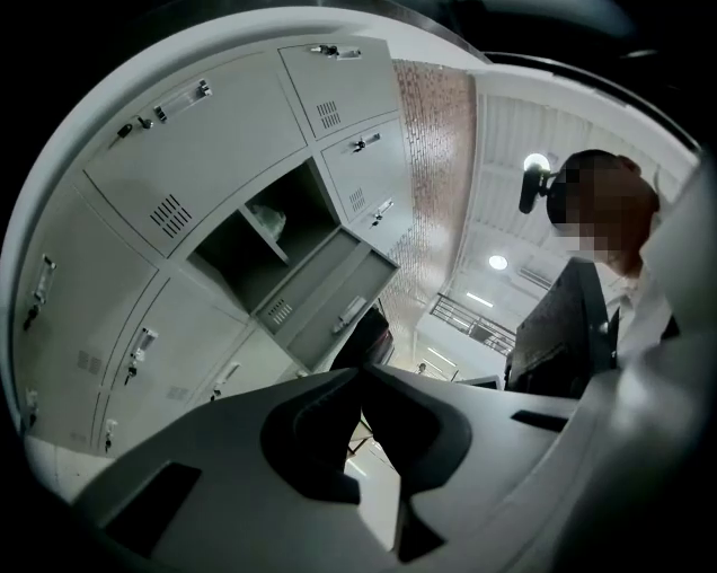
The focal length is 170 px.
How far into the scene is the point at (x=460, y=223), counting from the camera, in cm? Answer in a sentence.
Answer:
The estimated depth of the point at (x=460, y=223) from the camera is 370.3 cm.
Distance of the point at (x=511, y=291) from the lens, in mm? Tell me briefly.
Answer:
The point at (x=511, y=291) sits 4060 mm from the camera.
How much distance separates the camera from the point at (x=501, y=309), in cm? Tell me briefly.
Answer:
The point at (x=501, y=309) is at a depth of 464.4 cm.
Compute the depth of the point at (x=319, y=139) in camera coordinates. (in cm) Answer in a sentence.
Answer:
From where the picture was taken, the point at (x=319, y=139) is about 36.8 cm away.
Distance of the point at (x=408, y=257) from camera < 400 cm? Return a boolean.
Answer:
True
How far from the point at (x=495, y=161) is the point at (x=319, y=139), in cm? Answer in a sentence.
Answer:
As the crow flies, the point at (x=319, y=139) to the point at (x=495, y=161) is 414.3 cm.
